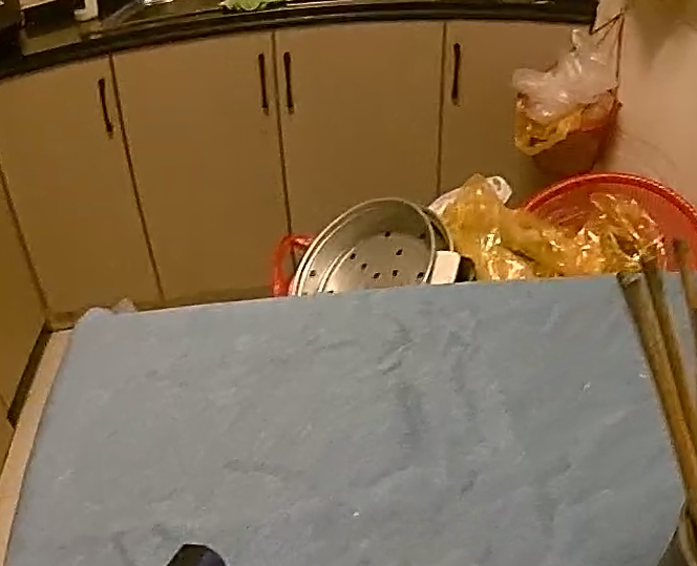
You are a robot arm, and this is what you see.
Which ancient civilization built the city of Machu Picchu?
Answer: The Inca civilization built Machu Picchu.
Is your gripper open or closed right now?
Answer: I can't tell from this view.
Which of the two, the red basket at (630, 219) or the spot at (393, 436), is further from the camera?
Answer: the red basket at (630, 219)
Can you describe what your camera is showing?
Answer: A blue-covered surface stands in front of beige kitchen cabinets, with a perforated metal pan, yellow plastic bags and red baskets behind it.
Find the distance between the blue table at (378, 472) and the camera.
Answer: about 0.400 m
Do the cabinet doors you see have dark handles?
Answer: Yes, they do.
